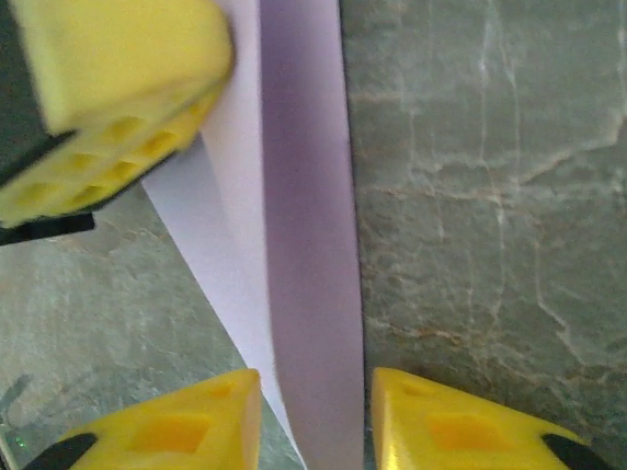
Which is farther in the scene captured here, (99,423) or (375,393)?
(375,393)

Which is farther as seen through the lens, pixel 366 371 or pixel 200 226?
pixel 200 226

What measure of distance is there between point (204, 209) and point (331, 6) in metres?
0.068

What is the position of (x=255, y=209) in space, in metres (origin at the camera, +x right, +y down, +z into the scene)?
(-0.015, -0.007, 0.114)

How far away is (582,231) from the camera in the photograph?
0.236 feet

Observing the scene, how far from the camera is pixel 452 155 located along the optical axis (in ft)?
0.281

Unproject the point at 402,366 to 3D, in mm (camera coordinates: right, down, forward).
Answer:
(20, 29, 96)

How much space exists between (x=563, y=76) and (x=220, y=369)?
122 mm

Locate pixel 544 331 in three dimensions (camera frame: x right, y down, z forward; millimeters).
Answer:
(42, 17, 77)

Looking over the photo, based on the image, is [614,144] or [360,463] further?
[360,463]

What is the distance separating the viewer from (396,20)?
92mm

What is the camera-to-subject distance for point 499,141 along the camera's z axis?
0.261ft

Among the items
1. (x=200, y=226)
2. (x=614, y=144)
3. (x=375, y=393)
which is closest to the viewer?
(x=614, y=144)

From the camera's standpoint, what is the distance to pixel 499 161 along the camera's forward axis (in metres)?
0.080

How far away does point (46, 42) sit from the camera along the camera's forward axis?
0.238 feet

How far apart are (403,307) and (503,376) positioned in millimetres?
24

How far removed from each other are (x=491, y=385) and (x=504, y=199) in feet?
0.118

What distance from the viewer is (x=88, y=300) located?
204mm

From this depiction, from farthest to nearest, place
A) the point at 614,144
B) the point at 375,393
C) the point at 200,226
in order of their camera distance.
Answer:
the point at 200,226
the point at 375,393
the point at 614,144

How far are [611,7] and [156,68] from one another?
80 mm

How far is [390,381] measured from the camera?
83 millimetres

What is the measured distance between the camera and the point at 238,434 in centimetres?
7.0

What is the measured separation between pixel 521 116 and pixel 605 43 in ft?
0.053
